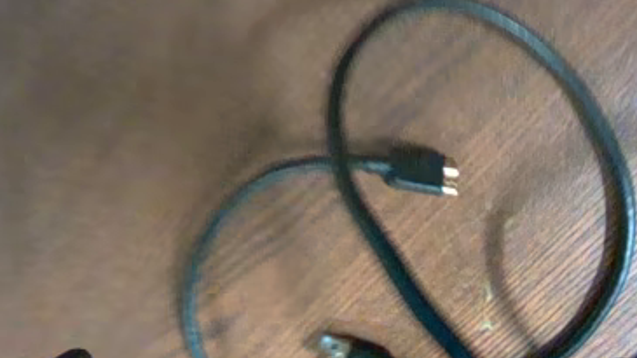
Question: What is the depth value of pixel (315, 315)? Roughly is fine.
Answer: 0.24 m

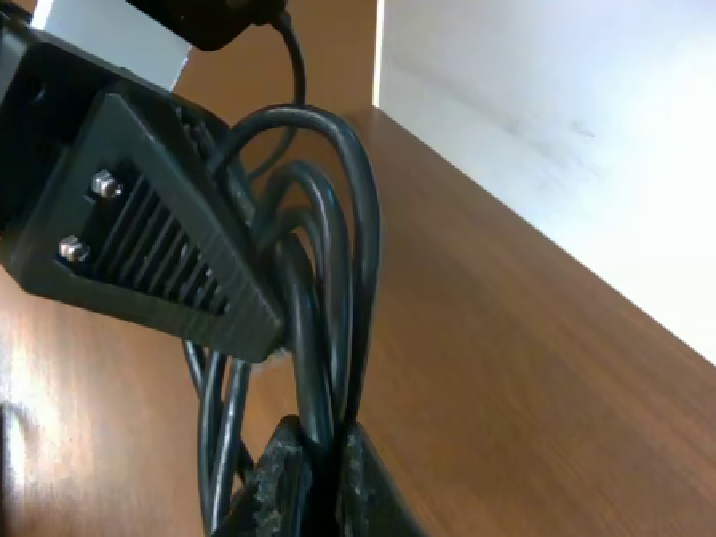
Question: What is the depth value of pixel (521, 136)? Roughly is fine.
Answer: 0.77 m

